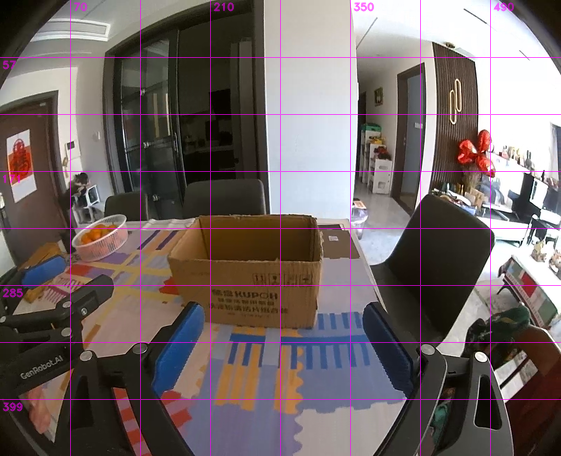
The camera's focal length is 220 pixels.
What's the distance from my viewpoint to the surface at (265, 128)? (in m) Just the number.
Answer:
1.276
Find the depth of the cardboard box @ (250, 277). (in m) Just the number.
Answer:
0.296
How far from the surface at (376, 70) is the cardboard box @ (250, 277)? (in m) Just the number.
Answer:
4.311
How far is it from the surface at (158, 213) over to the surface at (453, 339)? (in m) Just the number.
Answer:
2.632
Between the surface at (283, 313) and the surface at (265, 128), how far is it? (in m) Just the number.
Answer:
1.278
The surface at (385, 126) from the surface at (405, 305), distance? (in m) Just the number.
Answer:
3.627
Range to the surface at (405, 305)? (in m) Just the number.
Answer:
0.662
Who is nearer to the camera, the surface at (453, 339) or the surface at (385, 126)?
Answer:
surface at (453, 339)
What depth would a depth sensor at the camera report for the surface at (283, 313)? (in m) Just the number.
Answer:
0.336
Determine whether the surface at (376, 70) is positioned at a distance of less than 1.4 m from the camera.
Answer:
no
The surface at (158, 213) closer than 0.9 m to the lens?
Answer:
no
